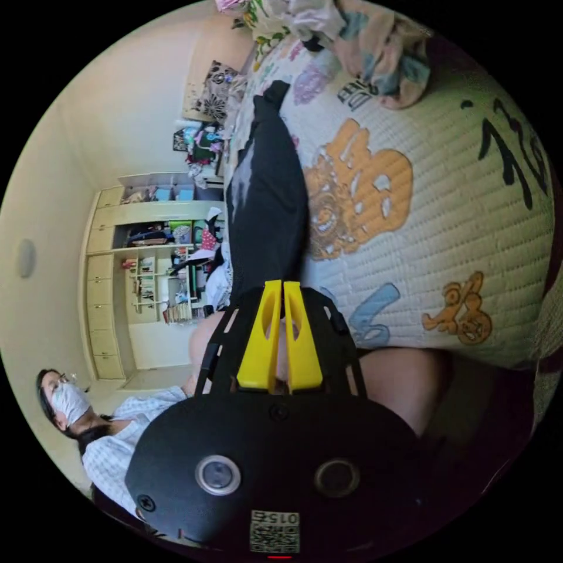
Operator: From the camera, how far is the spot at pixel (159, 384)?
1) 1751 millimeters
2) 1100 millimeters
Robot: 1)
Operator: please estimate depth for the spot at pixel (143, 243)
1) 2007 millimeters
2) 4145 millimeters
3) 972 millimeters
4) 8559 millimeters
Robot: 1)
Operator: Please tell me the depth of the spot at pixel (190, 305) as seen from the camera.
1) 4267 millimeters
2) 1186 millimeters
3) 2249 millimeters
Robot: 3)
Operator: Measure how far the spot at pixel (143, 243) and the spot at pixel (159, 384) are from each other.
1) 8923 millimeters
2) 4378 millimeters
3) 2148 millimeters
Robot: 3)
